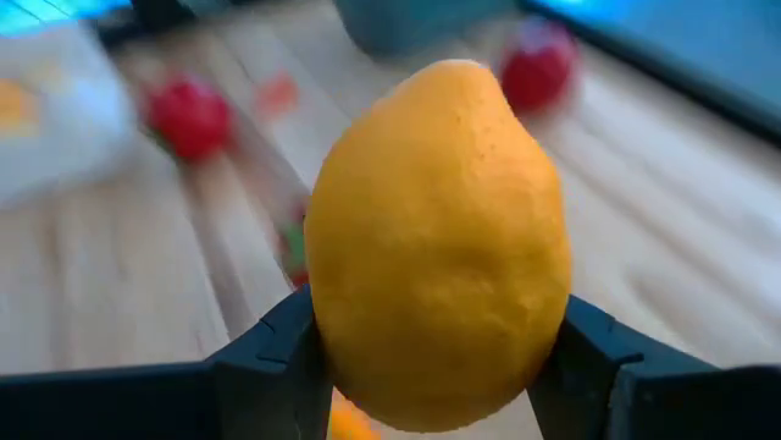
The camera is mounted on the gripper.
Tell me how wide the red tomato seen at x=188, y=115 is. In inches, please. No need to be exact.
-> 2 in
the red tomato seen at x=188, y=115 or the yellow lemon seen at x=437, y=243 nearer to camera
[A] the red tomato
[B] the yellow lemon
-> B
